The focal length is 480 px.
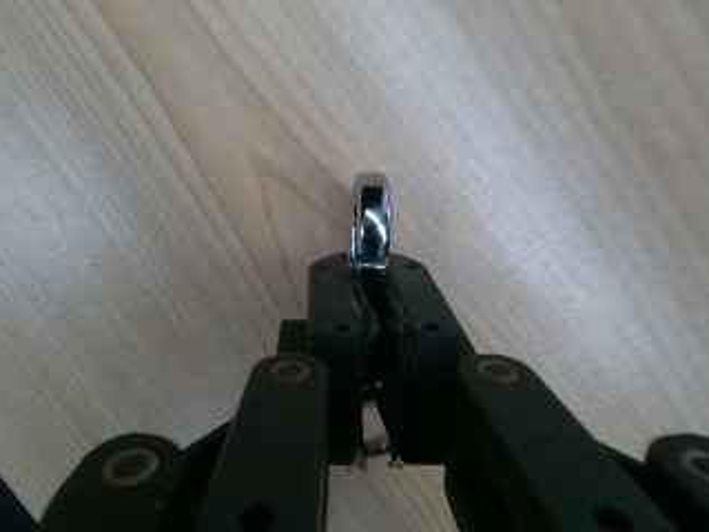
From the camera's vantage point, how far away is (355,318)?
0.081 meters

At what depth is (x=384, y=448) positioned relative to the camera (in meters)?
0.119

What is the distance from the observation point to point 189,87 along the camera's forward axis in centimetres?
10.8

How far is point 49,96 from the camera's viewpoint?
0.107m

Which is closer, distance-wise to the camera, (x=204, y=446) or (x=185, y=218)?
(x=204, y=446)

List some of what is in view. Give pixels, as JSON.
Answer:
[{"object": "small shiny metal ring", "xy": [368, 220]}]

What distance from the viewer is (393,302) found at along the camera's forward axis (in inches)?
3.45

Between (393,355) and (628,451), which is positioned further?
(628,451)

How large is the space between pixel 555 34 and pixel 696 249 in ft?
0.202

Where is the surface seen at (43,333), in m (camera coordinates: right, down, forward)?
(-0.076, 0.017, 0.112)

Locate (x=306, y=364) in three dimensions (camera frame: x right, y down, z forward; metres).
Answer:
(-0.008, 0.015, 0.075)

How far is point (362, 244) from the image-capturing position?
0.089 m

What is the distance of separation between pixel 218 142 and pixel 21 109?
4.7 cm

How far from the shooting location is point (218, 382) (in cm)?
11.6

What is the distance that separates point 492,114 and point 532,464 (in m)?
0.083

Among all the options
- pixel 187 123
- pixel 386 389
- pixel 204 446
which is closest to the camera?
pixel 204 446

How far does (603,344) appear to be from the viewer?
0.122 meters
